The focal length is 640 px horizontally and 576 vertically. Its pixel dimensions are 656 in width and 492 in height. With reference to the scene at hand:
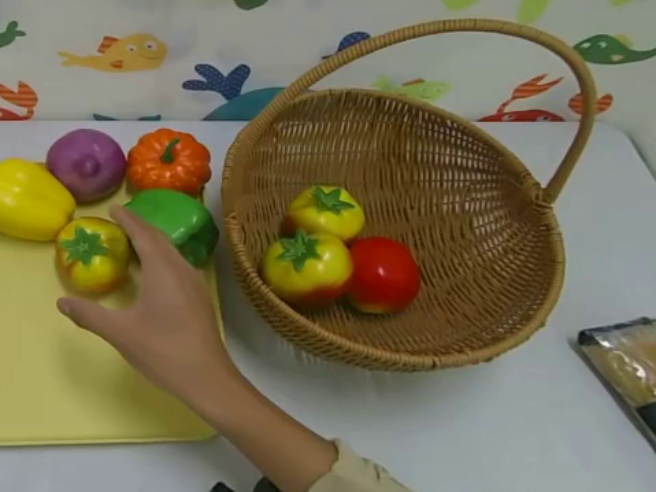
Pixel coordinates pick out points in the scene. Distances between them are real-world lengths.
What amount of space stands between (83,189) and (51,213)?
43mm

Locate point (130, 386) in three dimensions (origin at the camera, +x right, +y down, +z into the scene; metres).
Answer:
(-0.164, 0.135, 0.540)

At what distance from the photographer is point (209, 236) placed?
1.870 feet

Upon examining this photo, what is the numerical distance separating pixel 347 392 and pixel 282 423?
15.7 centimetres

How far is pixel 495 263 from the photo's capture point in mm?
627

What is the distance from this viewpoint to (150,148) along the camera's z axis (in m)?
0.594

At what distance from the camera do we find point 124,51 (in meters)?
0.589

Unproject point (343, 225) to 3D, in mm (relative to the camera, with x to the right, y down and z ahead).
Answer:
(12, -21, 601)

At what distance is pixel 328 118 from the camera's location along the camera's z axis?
634mm

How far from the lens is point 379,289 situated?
1.935ft

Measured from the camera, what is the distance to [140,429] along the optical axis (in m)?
0.525

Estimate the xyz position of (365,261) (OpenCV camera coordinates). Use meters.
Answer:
(0.030, 0.014, 0.601)

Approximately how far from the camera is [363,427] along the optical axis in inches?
22.57

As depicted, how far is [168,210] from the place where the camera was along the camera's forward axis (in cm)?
56.0
